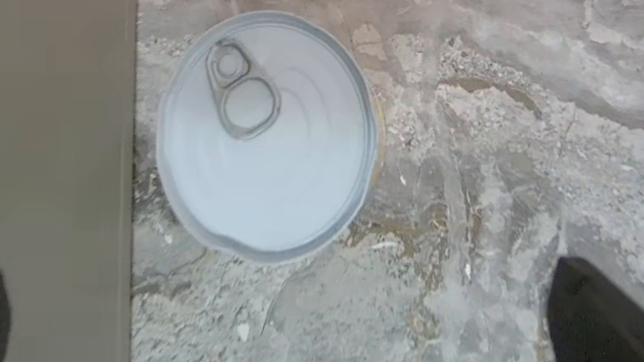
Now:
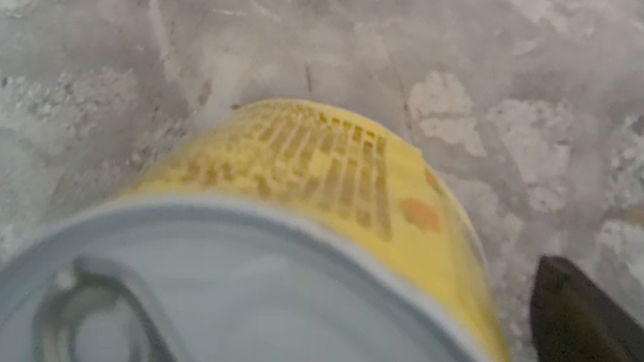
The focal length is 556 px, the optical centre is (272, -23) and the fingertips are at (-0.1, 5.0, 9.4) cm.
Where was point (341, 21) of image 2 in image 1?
[321, 3]
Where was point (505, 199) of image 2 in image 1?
[395, 79]
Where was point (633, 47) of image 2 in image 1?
[448, 8]
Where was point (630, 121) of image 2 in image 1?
[447, 40]
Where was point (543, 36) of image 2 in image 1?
[410, 5]
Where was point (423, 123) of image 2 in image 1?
[359, 47]
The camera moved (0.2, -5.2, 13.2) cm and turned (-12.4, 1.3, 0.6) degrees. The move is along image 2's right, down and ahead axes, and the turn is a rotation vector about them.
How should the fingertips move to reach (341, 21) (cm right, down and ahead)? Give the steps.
In image 1: (321, 3)
Lens distortion: small
With the camera's turn undone = (321, 3) rotated by (12.4, -1.3, -0.6) degrees = (308, -119)
Parallax in y = -119 − 21 = -140 px
Pixels from centre = -119 − (-23) = -96 px
Depth = (focal length × move down − pixels from centre × move ahead) / parallax = (556 × (-5.2) − (-96) × 13.2) / (-140) = (-2891.2 − (-1267.2)) / (-140) = -1624 / (-140) = 11.6 cm
Right of the camera = (x − centre x) × depth / focal length = (341 − 272) × 11.6 / 556 = 1.4 cm
Down from the camera = (y − centre y) × depth / focal length = (21 − (-23)) × 11.6 / 556 = 0.9 cm
Offset = (right, down, depth) − fingertips = (1.4, 0.9, 11.6) − (-0.1, 5.0, 9.4) = (1.5, -4.1, 2.2) cm
Between the fingers? no
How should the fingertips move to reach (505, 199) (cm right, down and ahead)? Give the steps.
In image 1: (395, 79)
Lens distortion: small
With the camera's turn undone = (395, 79) rotated by (12.4, -1.3, -0.6) degrees = (380, -44)
Parallax in y = -44 − 199 = -243 px
Pixels from centre = -44 − (-23) = -21 px
Depth = (focal length × move down − pixels from centre × move ahead) / parallax = (556 × (-5.2) − (-21) × 13.2) / (-243) = (-2891.2 − (-277.2)) / (-243) = -2614 / (-243) = 10.8 cm
Right of the camera ≈ 4.5 cm
Down from the camera ≈ 4.0 cm
Offset = (right, down, depth) − fingertips = (4.5, 4.0, 10.8) − (-0.1, 5.0, 9.4) = (4.6, -1.0, 1.4) cm
Between the fingers? no
